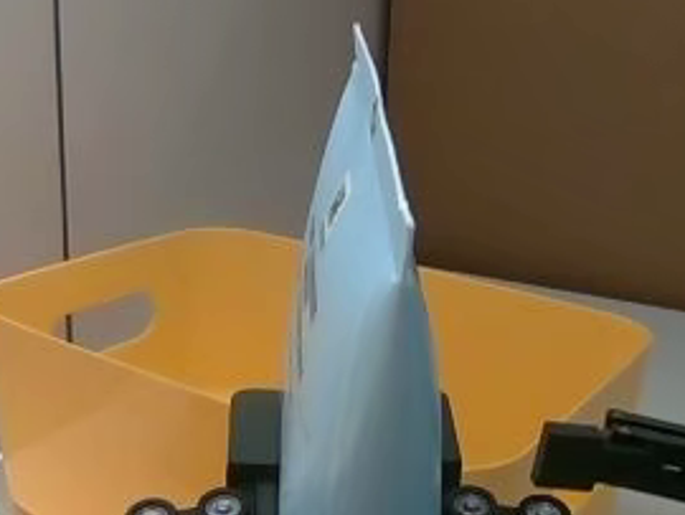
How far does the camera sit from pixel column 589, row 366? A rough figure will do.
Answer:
20 in
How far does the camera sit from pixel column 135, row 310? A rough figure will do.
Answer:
26 in
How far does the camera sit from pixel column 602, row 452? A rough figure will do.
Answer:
12 in
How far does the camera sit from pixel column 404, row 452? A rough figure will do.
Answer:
5 in
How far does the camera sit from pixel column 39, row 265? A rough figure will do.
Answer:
23 in
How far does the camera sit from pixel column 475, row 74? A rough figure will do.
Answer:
35 in
